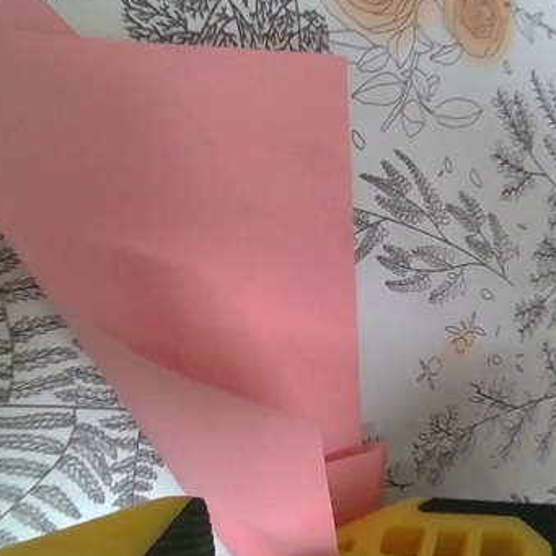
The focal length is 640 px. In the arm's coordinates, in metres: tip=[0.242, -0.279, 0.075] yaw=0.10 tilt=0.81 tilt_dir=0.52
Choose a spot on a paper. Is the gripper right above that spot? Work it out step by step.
Paper: at (114, 158)
Where the gripper would land: (200, 427)
Gap right in the picture ≈ -0.013 m
Gap up in the picture ≈ 0.056 m
Picture right, in the arm's axes = (cos(yaw), sin(yaw)) = (cos(0.10), sin(0.10)) = (0.995, 0.100)
Picture up, in the arm's axes = (-sin(yaw), cos(yaw)) = (-0.100, 0.995)
Move = gap right · picture right + gap up · picture up = -0.013 · (0.995, 0.100) + 0.056 · (-0.100, 0.995) = (-0.019, 0.054) m
Goal = tip + move = (0.242, -0.279) + (-0.019, 0.054) = (0.223, -0.225) m
Length of the move = √((-0.019)² + 0.054²) = 0.057 m
Lined up (within 0.02 m)? 0.057 ≥ 0.02, so no
